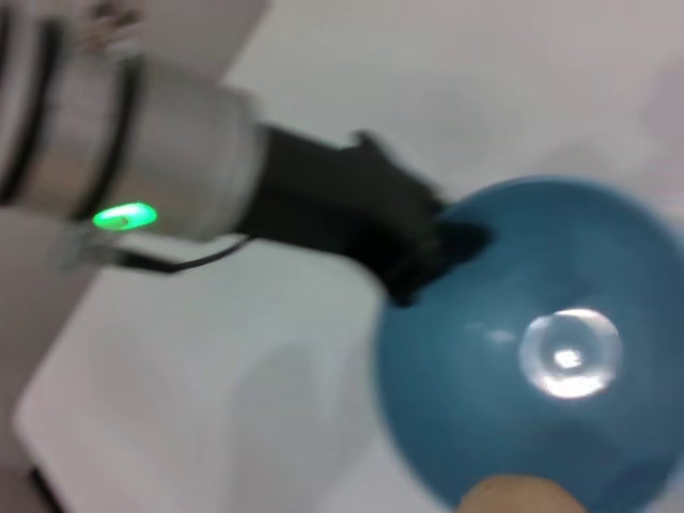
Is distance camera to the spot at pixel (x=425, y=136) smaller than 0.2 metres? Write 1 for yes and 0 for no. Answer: 0
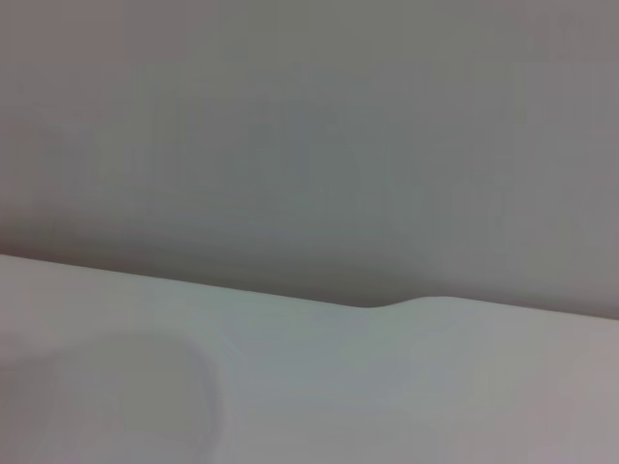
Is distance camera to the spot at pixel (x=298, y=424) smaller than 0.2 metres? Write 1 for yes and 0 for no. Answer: 0
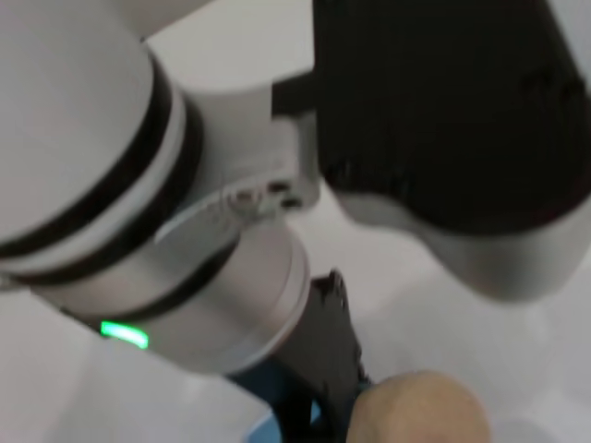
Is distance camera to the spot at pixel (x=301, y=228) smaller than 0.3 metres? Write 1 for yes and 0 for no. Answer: 0
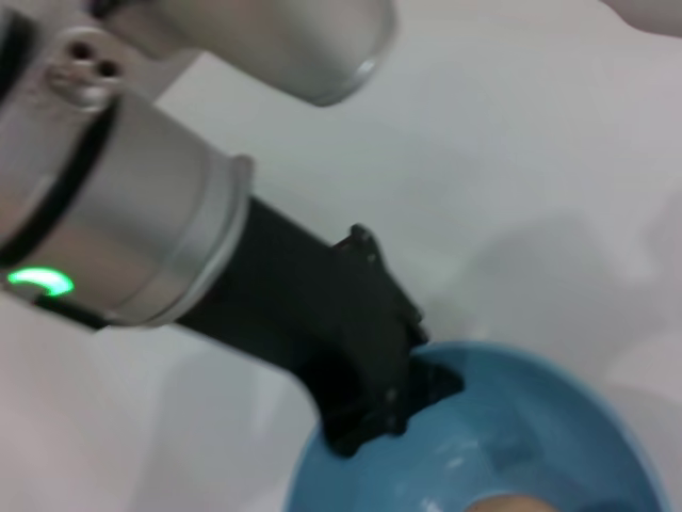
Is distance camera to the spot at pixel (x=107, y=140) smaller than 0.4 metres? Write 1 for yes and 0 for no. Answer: 1
